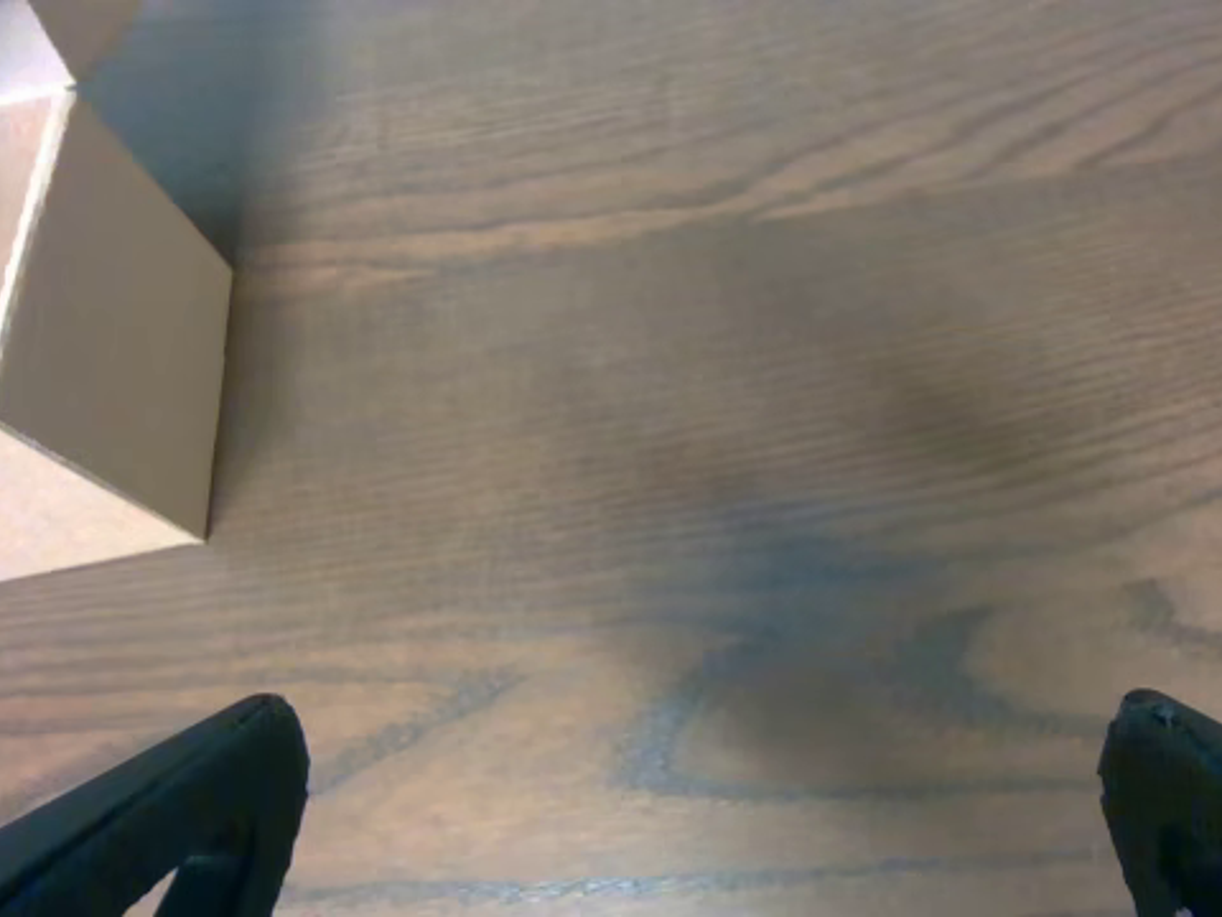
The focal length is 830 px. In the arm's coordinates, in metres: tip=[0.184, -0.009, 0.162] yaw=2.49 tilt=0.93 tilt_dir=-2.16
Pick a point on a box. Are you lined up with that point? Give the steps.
Box: at (59, 281)
Going straight down, the gripper lands at: (748, 846)
Gap right in the image ~ -0.206 m
Gap up in the image ~ 0.153 m
Image right, in the arm's axes = (cos(yaw), sin(yaw)) = (cos(2.49), sin(2.49)) = (-0.795, 0.606)
Image up, in the arm's axes = (-sin(yaw), cos(yaw)) = (-0.606, -0.795)
Move = gap right * image right + gap up * image up = -0.206 * (-0.795, 0.606) + 0.153 * (-0.606, -0.795) = (0.071, -0.246) m
Goal = tip + move = (0.184, -0.009) + (0.071, -0.246) = (0.255, -0.255) m
Distance to move = sqrt(0.071**2 + (-0.246)**2) = 0.256 m
Lined up (within 0.02 m)? 0.256 >= 0.02, so no
